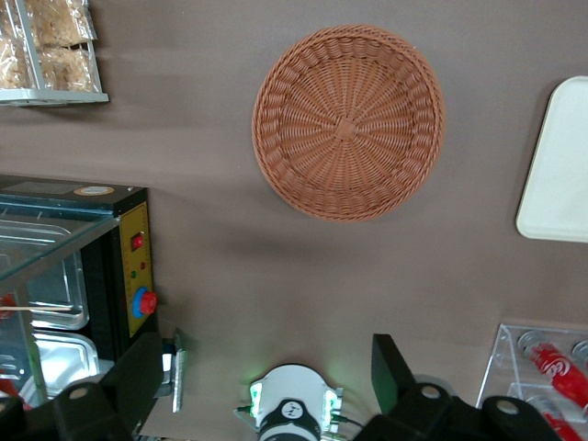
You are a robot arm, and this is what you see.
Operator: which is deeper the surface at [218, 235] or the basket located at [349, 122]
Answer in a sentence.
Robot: Measured from the camera, the farther of the surface at [218, 235] and the basket located at [349, 122] is the surface at [218, 235].
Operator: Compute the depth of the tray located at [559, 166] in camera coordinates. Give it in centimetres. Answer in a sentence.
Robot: Measured from the camera, the tray located at [559, 166] is 59.1 cm away.
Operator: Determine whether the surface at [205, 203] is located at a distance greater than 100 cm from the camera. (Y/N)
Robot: N
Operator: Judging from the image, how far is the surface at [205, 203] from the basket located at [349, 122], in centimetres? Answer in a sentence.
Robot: The surface at [205, 203] and the basket located at [349, 122] sit about 29.5 cm from each other.
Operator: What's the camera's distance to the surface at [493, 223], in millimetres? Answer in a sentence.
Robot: From where the picture was taken, the surface at [493, 223] is about 633 mm away.
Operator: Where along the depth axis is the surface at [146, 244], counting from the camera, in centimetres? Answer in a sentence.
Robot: Along the camera's viewing axis, the surface at [146, 244] is 67.6 cm out.
